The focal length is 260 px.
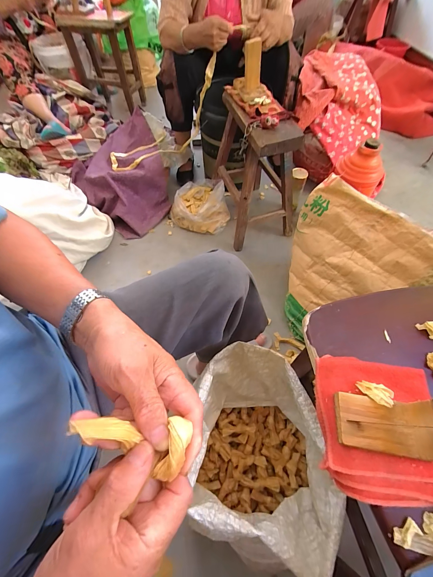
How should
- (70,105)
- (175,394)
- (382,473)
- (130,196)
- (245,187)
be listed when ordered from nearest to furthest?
1. (175,394)
2. (382,473)
3. (245,187)
4. (130,196)
5. (70,105)

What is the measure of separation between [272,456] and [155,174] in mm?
1107

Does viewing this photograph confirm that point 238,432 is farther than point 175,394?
Yes

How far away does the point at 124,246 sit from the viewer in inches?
43.31

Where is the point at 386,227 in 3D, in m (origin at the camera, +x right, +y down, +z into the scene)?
(0.440, -0.158, 0.661)

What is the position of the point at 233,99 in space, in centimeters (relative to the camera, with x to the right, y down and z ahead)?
(5.8, -64.6, 87.2)

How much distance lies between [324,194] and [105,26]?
1720 millimetres

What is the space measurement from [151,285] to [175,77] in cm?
107.2

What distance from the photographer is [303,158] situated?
3.951ft

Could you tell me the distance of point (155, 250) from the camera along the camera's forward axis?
111.6cm

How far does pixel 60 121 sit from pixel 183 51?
85.6 centimetres

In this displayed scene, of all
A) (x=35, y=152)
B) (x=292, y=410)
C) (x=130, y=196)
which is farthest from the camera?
(x=35, y=152)

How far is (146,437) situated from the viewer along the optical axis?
0.655ft

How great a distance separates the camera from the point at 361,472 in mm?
306

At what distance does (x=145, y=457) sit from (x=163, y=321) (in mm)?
223

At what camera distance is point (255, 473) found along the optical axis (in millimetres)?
587

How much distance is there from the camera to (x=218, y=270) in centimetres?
40.6

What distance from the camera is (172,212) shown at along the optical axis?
113.8 centimetres

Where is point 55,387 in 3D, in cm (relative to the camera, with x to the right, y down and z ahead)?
(-18.8, 11.6, 29.9)

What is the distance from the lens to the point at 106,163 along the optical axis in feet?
3.925

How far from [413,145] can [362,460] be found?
1.833 m

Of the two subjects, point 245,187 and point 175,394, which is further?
point 245,187
